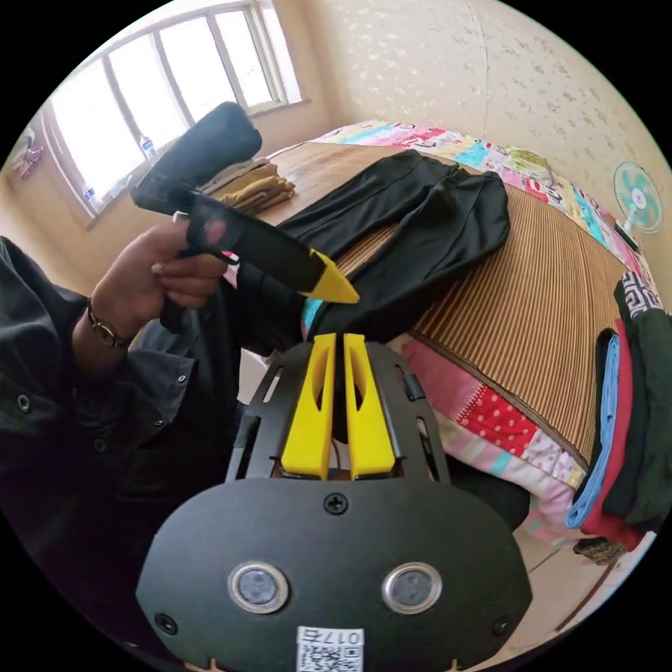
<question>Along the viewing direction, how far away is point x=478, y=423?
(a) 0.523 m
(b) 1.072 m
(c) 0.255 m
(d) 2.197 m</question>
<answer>c</answer>
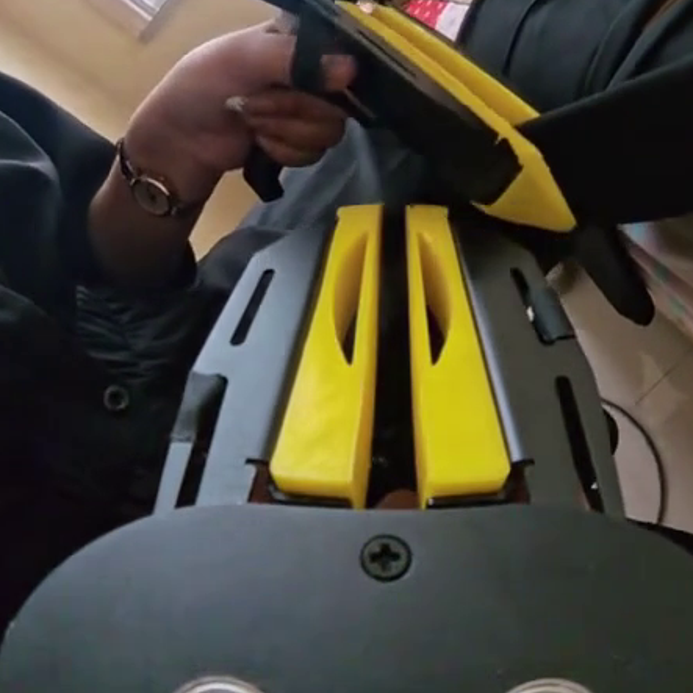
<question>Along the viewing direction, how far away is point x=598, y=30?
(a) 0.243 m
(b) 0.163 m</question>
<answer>a</answer>
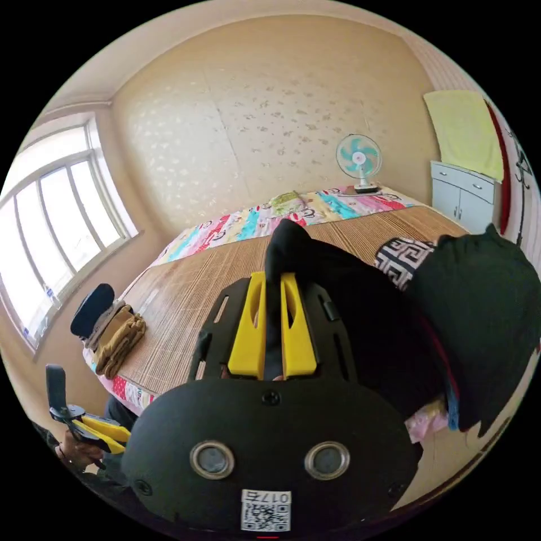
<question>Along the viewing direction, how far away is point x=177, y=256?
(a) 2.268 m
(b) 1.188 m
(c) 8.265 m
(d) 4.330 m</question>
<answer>b</answer>
